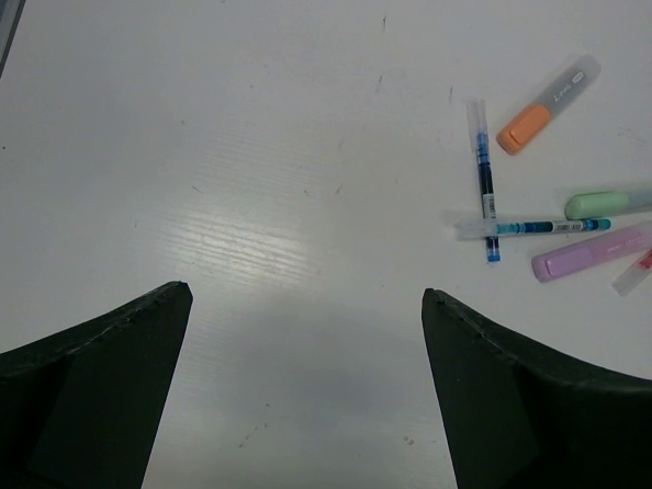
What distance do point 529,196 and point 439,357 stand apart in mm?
298

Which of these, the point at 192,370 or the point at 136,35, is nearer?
the point at 192,370

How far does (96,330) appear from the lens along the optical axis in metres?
0.096

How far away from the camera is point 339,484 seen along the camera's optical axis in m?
0.338

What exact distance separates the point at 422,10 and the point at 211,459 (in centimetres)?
42.0

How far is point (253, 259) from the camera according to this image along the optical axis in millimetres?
349

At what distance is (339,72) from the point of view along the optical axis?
37.2 centimetres

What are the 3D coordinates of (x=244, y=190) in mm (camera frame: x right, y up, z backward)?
(-67, 45, -354)

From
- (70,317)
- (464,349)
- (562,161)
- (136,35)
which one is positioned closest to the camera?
(464,349)

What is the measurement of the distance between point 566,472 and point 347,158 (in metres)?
0.319

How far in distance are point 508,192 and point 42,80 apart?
0.402 metres

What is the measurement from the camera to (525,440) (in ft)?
0.245

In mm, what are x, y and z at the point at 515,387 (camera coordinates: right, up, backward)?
(35, -26, -79)

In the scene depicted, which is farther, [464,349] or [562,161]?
[562,161]

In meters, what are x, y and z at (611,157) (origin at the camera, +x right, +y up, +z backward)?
(0.258, 0.079, -0.388)

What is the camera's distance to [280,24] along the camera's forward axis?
1.220ft

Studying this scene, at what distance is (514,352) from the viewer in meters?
0.088

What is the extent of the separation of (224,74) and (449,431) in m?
0.336

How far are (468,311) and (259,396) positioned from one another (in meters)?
0.260

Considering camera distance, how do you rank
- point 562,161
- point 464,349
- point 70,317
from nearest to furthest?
point 464,349, point 70,317, point 562,161

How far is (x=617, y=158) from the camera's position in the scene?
0.389m

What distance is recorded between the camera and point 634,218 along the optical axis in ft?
1.267

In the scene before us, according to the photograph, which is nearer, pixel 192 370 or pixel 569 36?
pixel 192 370
